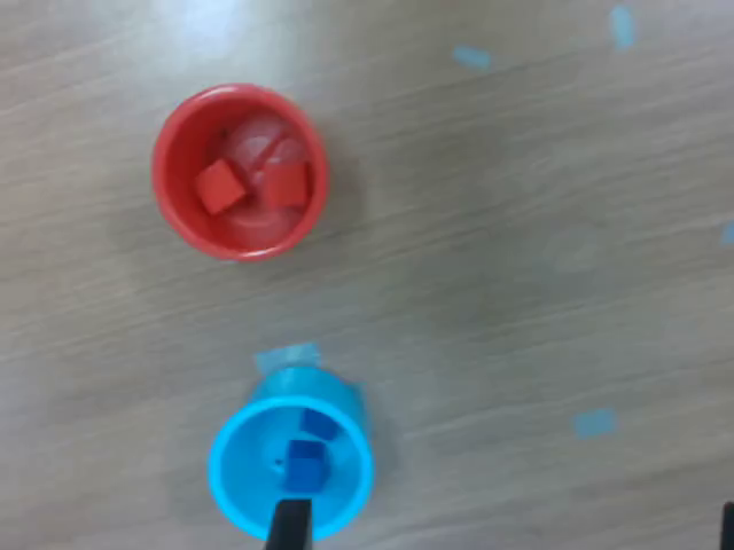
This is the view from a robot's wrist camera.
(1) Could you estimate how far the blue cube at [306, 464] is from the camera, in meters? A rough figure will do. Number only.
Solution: 0.47
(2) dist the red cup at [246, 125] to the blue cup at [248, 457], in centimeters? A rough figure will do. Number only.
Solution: 22
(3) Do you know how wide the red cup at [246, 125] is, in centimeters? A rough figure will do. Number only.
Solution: 10
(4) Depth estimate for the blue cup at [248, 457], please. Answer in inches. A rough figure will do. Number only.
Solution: 19
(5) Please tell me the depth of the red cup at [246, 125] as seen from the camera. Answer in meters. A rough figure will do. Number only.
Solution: 0.44
